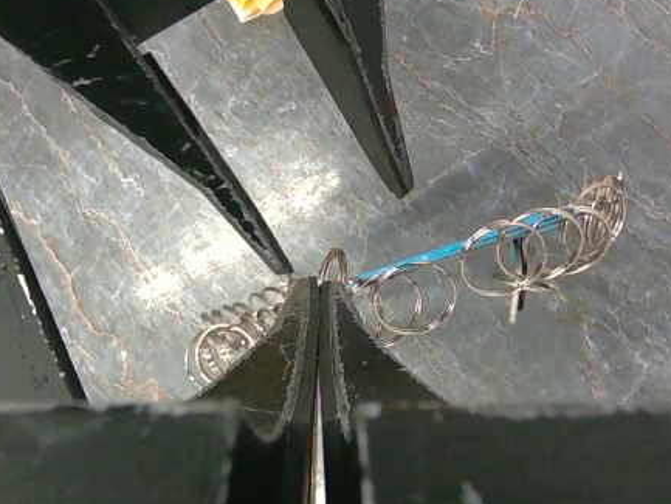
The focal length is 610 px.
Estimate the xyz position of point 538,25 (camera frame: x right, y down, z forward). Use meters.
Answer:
(0.104, -0.116, 0.304)

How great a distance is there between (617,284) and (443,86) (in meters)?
0.130

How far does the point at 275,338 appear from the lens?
0.108 metres

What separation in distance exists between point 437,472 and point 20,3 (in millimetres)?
104

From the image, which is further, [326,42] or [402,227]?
[402,227]

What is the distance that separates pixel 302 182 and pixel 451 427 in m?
0.294

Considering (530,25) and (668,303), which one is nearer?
(668,303)

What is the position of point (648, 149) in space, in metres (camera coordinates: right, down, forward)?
(0.151, -0.049, 0.289)

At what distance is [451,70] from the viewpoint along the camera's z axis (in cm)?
31.1

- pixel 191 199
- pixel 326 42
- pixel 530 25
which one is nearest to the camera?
pixel 326 42

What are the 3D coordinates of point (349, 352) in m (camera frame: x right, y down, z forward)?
(0.002, 0.016, 0.101)

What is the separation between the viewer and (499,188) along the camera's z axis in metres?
0.303

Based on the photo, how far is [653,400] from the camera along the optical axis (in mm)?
283

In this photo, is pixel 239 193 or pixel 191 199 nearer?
pixel 239 193

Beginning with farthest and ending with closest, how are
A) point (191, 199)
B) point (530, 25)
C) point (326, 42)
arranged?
point (191, 199)
point (530, 25)
point (326, 42)

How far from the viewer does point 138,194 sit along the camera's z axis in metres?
0.343

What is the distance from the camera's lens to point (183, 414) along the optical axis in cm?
3.5

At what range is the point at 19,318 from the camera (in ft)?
1.156

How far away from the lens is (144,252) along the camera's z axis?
340 mm

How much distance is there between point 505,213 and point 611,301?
0.064 meters

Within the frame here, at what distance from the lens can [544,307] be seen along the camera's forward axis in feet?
0.968

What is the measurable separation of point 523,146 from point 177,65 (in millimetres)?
198

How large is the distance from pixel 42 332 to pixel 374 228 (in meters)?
0.201
